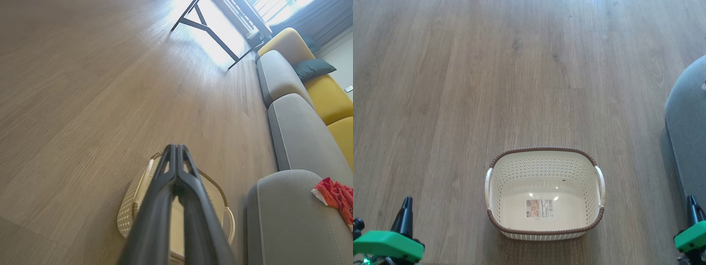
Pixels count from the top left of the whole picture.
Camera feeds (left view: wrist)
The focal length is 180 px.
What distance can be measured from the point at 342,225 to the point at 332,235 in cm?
6.6

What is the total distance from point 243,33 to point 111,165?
3.491 m

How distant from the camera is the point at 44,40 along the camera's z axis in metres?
0.613

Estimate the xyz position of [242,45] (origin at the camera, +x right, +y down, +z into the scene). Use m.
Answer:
(0.995, -1.326, 2.644)

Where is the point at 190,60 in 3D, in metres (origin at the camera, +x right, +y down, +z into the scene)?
(0.098, -0.513, 1.253)

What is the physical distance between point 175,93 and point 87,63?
0.429 metres

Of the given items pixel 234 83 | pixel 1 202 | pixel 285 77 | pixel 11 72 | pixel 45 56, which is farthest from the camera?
pixel 285 77

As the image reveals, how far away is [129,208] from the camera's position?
0.430m

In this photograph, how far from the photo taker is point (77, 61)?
656mm

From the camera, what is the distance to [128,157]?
598 millimetres

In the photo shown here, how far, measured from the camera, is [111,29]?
866 mm

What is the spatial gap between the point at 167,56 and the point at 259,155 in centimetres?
88.8

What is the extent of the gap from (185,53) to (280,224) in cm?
112.7

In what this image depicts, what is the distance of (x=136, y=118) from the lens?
2.303ft

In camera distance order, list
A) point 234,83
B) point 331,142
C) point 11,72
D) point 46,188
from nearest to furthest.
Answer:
point 46,188, point 11,72, point 331,142, point 234,83

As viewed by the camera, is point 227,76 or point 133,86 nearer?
point 133,86

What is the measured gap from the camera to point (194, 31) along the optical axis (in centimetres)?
158.8

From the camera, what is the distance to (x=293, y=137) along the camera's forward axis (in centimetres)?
128.8

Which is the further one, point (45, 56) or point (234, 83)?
point (234, 83)

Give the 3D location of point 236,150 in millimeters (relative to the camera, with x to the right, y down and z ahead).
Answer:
(346, 104, 1049)

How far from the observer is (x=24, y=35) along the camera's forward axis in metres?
0.573

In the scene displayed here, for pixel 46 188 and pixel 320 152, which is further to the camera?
pixel 320 152

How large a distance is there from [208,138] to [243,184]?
30.0cm
